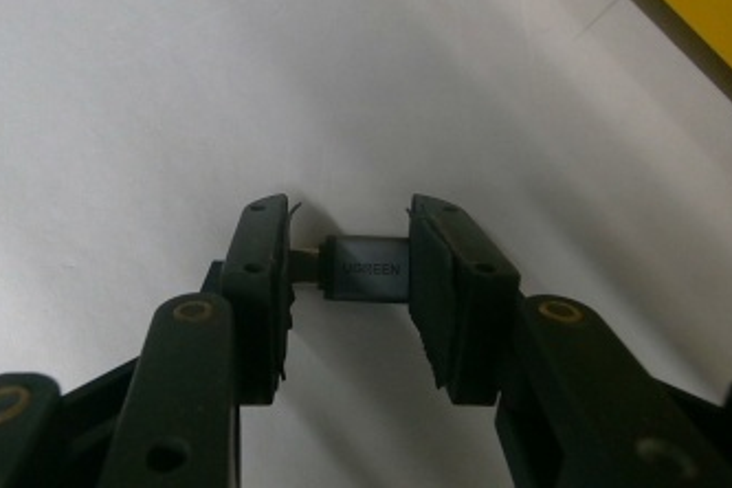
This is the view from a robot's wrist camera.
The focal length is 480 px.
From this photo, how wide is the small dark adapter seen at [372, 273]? about 0.012m
